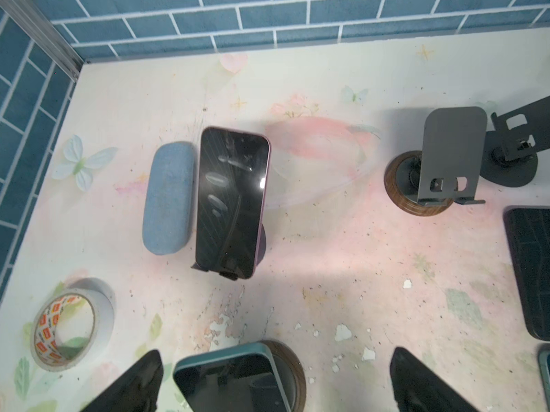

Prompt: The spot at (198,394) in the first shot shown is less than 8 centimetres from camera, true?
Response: no

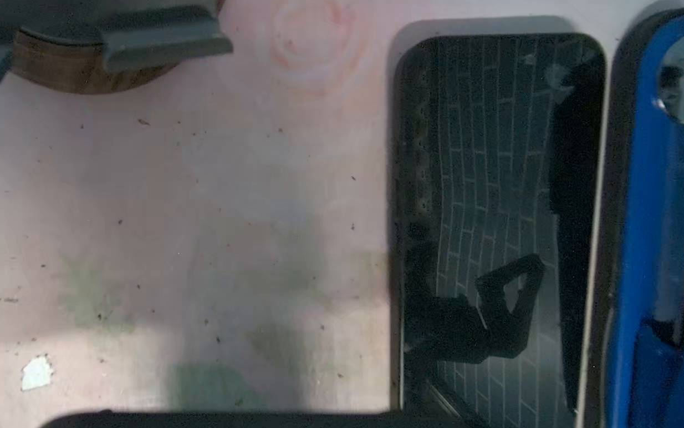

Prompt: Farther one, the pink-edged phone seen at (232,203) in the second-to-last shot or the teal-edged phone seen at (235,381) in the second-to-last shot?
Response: the pink-edged phone

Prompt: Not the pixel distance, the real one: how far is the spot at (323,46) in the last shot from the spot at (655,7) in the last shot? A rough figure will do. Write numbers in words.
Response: twelve centimetres

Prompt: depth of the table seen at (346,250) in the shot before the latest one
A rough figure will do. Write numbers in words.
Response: thirty-one centimetres

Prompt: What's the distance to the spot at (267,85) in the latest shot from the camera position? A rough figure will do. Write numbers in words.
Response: twelve centimetres

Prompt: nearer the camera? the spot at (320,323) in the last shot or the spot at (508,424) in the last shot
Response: the spot at (320,323) in the last shot

